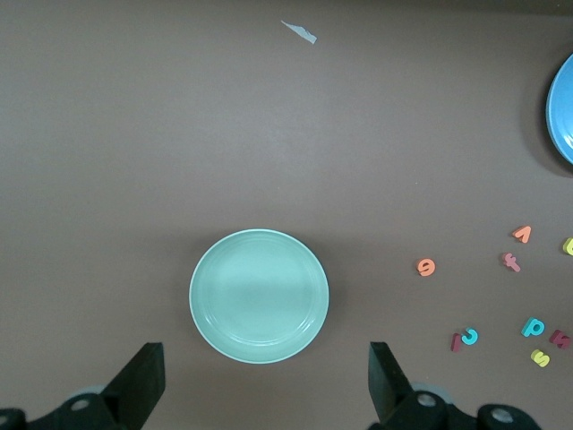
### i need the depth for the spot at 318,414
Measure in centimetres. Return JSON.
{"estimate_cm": 54.4}

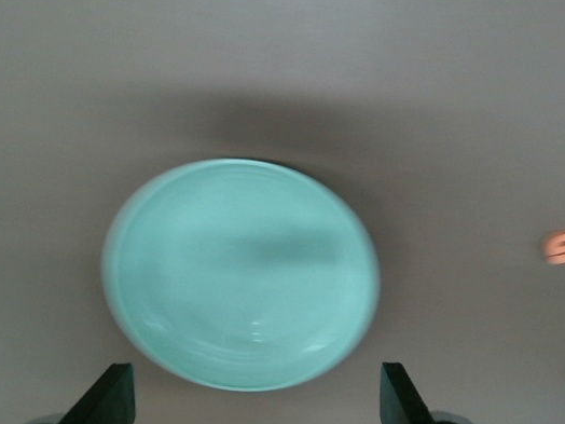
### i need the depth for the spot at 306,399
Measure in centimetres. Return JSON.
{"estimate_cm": 38.7}

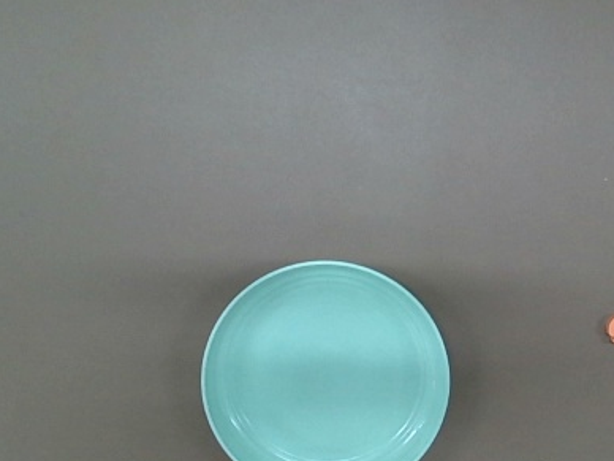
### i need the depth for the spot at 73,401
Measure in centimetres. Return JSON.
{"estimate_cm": 53.5}

